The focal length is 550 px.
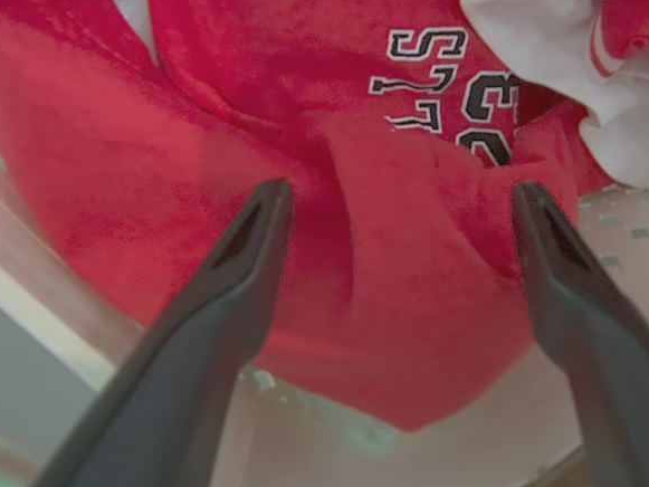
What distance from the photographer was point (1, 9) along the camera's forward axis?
0.10m

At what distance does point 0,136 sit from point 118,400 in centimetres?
7.9

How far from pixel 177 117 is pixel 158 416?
6.8cm

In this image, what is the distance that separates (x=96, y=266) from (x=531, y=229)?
9.5cm

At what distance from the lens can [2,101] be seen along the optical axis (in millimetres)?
110

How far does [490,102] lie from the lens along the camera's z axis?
6.14 inches

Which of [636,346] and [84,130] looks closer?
[636,346]

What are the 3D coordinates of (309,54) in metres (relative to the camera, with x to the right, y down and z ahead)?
(-0.004, -0.050, 0.137)

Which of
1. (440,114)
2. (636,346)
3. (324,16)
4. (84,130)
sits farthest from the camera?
(440,114)

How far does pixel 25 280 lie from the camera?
12.6 cm

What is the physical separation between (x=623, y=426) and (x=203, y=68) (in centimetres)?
12.0

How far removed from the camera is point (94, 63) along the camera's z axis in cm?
11.0

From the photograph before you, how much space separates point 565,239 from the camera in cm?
8.5

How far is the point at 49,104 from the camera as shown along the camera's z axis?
0.355 feet

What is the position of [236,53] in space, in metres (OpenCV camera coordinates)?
(-0.022, -0.049, 0.136)

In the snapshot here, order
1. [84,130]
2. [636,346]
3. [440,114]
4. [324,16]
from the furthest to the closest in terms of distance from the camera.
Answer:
[440,114]
[324,16]
[84,130]
[636,346]

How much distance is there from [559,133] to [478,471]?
9.7 cm

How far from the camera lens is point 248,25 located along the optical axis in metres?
0.13

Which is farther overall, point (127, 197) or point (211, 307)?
point (127, 197)

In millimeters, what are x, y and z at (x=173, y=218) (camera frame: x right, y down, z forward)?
(-32, -6, 122)

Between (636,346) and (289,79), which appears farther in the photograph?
(289,79)

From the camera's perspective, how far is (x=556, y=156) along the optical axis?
0.15 metres

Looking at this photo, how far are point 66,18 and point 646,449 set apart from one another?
0.12m
